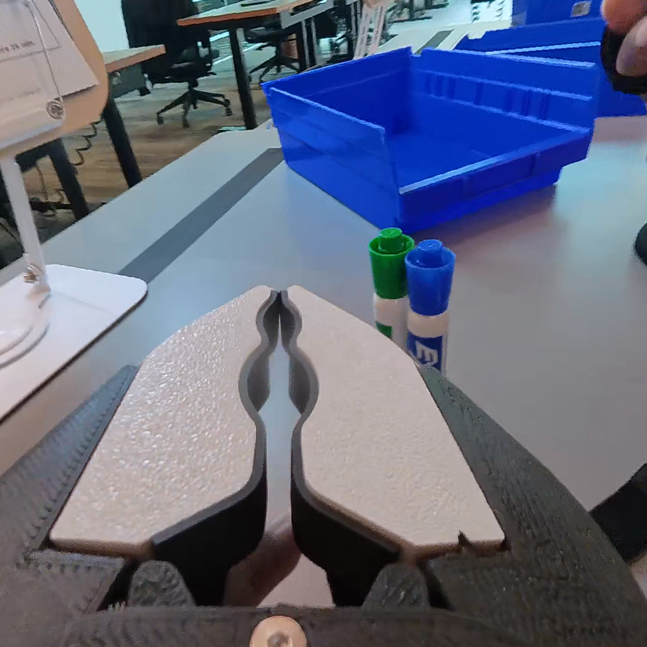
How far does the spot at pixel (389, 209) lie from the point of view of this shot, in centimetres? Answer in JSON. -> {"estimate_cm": 42.0}
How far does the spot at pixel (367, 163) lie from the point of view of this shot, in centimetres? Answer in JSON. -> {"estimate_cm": 41.7}
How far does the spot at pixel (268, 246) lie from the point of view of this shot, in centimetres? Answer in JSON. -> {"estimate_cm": 45.6}
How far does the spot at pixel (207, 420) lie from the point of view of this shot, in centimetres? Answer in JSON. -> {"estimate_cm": 8.1}
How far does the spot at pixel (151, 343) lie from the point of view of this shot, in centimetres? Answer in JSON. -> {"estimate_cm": 35.4}
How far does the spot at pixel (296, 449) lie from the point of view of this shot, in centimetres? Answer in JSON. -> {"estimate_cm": 7.8}
